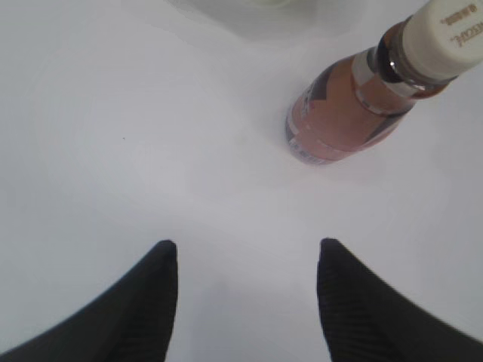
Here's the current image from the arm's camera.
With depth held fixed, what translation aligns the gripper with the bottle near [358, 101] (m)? 0.057 to the right; 0.036 up
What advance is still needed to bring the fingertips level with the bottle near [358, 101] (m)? 0.091
